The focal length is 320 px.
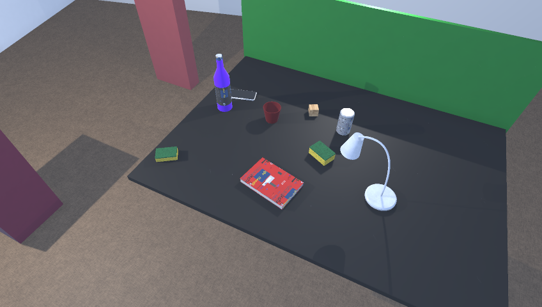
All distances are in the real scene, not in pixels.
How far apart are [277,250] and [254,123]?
97.0 cm

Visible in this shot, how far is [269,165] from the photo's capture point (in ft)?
4.575

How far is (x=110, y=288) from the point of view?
6.443ft

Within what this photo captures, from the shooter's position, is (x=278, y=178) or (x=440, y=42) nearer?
(x=278, y=178)

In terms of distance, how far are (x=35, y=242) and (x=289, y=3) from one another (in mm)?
2211

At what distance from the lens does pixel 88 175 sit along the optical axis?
2.533 m

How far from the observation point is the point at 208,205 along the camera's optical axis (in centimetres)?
128.2

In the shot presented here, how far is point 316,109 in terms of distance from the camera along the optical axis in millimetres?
1615

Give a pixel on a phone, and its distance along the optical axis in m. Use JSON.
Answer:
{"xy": [243, 94], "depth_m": 1.738}

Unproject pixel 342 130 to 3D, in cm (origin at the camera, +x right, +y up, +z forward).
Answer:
(33.8, 11.1, 153.0)

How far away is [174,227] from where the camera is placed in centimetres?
224.6

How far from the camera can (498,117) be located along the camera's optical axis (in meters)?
1.579

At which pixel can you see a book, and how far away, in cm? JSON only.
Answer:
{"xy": [271, 183], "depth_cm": 133.3}

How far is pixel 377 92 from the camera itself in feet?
5.834

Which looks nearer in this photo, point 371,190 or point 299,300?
point 371,190

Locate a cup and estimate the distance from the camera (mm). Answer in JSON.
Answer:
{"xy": [271, 109], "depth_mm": 1617}

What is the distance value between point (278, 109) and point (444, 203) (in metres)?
0.839

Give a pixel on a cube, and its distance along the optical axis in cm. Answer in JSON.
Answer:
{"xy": [313, 110], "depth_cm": 161.2}

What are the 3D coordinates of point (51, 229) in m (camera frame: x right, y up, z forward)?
(-1.510, -0.525, 2.218)

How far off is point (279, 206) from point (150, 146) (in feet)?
6.043

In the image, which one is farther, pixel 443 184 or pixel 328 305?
pixel 328 305
